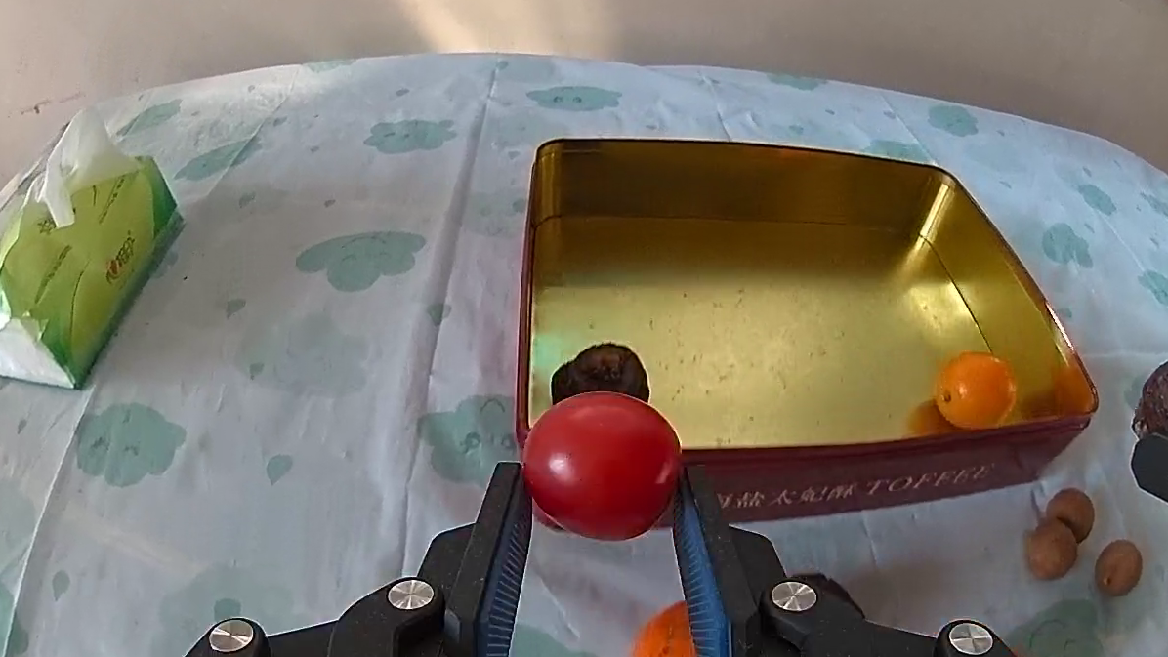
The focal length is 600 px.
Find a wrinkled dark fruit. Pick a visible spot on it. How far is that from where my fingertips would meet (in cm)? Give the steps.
Where the fingertips would meet: at (598, 480), depth ≈ 13.1 cm
Wrinkled dark fruit: at (608, 365), depth ≈ 21.6 cm
Forward = object depth − fingertip depth = 21.6 − 13.1 = 8.5 cm
Right of the fingertips ≈ 0.4 cm
Down from the fingertips ≈ -2.0 cm
Straight-line distance = √(forward² + right² + down²) = √(8.5² + 0.4² + (-2.0)²) = 8.7 cm
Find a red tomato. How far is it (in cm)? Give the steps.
Position in the image: (604, 458)
Edges: (526, 439), (675, 488)
Span in pixels = √((675 − 526)² + (488 − 439)²) = 157 px
Actual span ≈ 2.9 cm
Depth = focal length × actual span ÷ span in pixels = 600 × 2.9 ÷ 157 = 11.1 cm
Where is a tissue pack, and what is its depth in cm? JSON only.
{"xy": [115, 221], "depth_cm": 24.5}
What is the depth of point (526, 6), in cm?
54.7
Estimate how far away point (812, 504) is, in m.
0.198
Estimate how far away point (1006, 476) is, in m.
0.205
